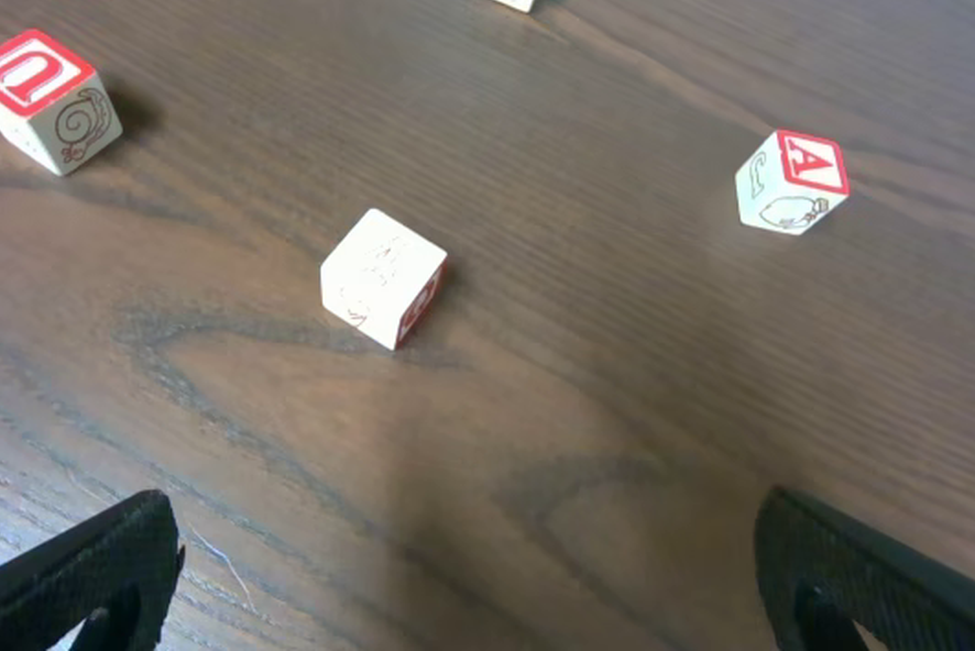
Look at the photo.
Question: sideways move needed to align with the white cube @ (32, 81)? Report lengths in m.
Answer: Left by 0.14 metres.

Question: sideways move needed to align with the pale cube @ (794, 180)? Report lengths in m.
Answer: Right by 0.14 metres.

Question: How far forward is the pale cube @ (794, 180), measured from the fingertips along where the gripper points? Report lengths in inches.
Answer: 7 inches.

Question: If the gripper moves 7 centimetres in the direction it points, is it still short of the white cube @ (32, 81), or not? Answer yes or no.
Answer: Yes.

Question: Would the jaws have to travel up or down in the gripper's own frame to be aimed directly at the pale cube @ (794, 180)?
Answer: Up.

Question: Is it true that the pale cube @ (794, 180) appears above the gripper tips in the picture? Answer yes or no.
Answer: Yes.

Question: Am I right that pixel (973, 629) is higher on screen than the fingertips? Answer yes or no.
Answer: No.

